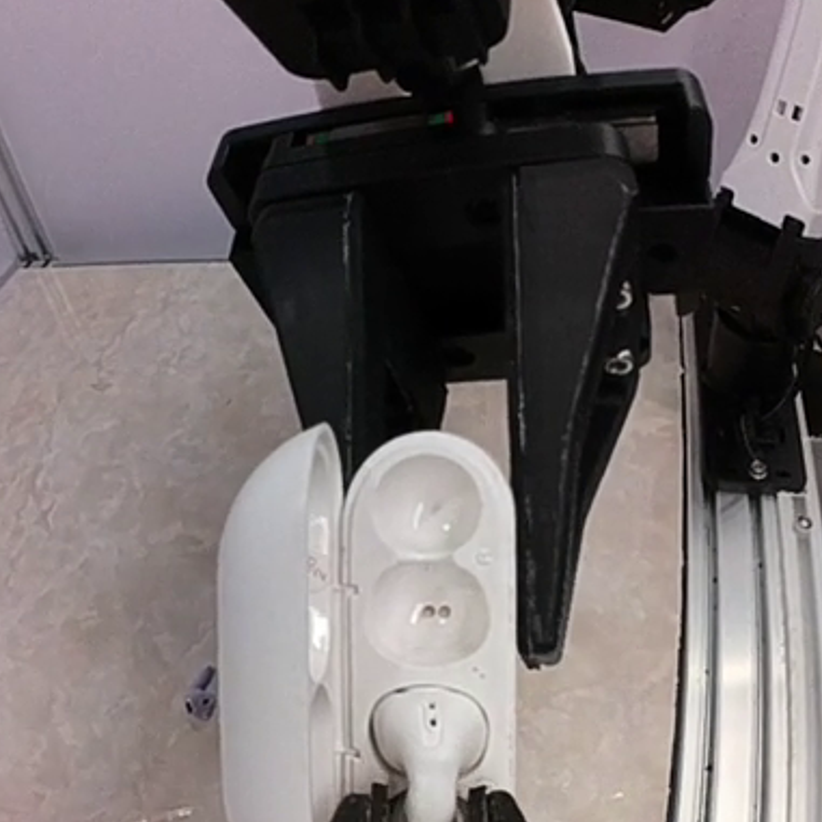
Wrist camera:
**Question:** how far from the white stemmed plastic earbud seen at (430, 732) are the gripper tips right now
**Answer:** 0.6 in

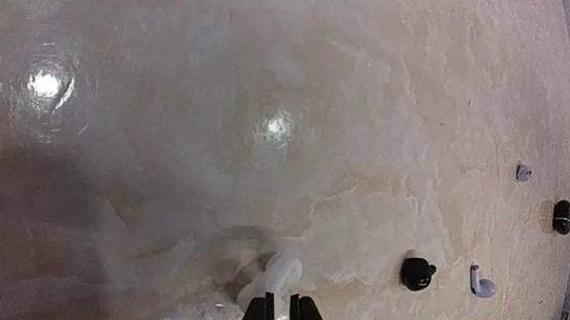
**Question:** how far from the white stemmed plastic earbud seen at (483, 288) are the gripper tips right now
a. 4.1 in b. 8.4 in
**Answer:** b

